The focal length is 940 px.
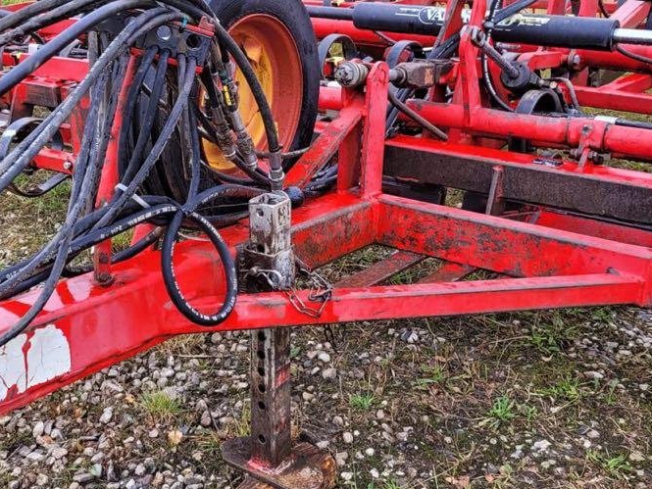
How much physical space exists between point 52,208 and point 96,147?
3.22 m

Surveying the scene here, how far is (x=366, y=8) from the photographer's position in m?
5.07

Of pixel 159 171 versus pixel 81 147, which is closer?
pixel 81 147

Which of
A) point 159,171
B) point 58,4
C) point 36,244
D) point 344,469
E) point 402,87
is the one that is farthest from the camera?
point 36,244

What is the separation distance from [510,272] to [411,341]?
3.05ft

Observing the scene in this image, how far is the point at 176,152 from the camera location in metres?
2.73

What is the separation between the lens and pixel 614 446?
341cm

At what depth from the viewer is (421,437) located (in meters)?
3.47

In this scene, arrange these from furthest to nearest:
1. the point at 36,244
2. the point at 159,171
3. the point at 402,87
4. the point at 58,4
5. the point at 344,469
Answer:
1. the point at 36,244
2. the point at 402,87
3. the point at 344,469
4. the point at 159,171
5. the point at 58,4

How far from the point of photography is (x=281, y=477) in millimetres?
3007

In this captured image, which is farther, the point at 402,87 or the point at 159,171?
the point at 402,87

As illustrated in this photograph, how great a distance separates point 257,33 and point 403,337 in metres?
1.53

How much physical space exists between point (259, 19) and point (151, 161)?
98 centimetres

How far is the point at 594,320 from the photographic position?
4.19m

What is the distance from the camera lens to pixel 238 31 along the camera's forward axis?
3.15 metres

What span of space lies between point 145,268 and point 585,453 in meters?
1.76

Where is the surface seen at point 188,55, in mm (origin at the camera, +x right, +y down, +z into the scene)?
(-363, -500, 2454)

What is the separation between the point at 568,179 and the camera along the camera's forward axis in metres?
3.42

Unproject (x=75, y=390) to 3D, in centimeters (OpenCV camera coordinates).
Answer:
(-99, 57, 371)

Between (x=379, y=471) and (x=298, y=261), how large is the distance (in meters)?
0.92

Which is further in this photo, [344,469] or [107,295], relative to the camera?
[344,469]

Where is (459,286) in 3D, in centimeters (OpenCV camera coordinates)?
(40, 12, 286)

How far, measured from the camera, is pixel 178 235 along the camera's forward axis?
114 inches
